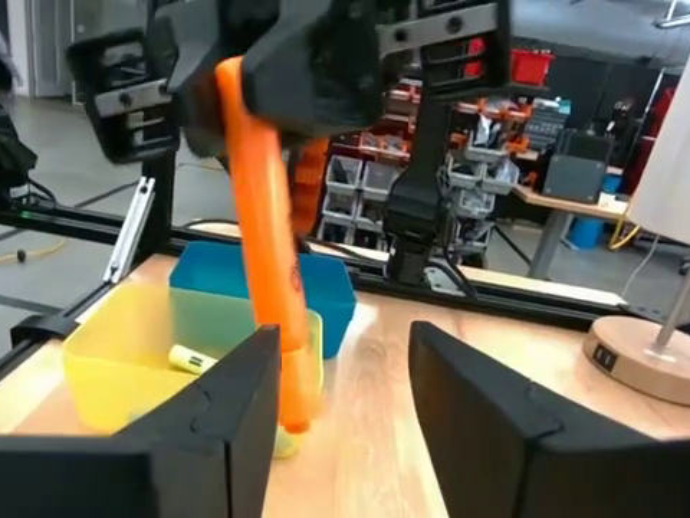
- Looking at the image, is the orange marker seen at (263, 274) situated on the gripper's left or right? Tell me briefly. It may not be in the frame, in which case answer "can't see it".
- Relative to my fingers, the orange marker seen at (263, 274) is on my left.
